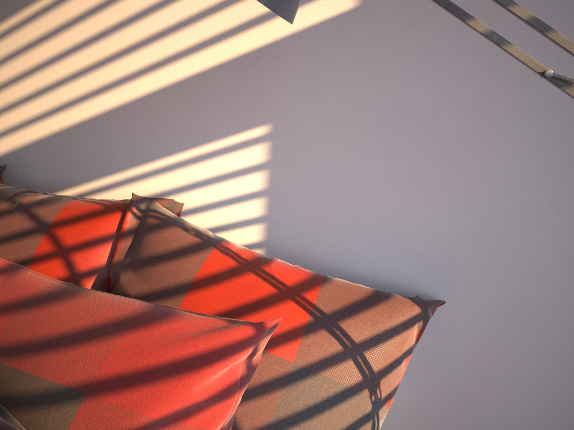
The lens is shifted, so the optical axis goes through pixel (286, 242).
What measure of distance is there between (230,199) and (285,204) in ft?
0.53

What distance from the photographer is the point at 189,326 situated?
834mm

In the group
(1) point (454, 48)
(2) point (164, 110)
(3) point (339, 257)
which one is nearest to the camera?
(1) point (454, 48)

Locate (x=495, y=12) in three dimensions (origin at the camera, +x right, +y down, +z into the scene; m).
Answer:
(0.41, -0.45, 0.97)

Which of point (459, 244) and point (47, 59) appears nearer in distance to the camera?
point (459, 244)

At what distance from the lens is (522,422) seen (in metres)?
1.16

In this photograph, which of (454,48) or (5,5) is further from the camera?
(5,5)

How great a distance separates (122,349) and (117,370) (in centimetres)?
4

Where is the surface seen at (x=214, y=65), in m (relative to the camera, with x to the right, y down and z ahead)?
(-0.18, -0.45, 1.25)

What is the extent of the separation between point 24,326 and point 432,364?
906mm

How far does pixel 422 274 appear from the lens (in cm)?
117

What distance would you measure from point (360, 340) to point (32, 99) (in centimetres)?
125

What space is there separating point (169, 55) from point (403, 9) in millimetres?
608

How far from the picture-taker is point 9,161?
1641 millimetres

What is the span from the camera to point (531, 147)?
39.6 inches

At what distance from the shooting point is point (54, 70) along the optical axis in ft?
4.80

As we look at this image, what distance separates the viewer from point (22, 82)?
1529 millimetres

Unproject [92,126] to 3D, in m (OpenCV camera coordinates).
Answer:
(-0.57, -0.34, 1.46)

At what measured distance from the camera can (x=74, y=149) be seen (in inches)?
59.5

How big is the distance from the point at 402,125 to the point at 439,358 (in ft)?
1.84

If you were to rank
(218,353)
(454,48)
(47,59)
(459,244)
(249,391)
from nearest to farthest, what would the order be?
(218,353), (249,391), (454,48), (459,244), (47,59)

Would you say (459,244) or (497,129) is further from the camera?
(459,244)

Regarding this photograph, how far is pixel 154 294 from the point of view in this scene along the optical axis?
104 centimetres
